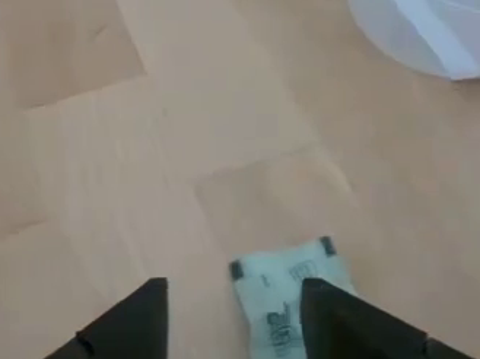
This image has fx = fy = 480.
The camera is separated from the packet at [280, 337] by 12.8 centimeters.
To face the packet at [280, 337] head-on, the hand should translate 1.5 centimeters right and 1.9 centimeters down.
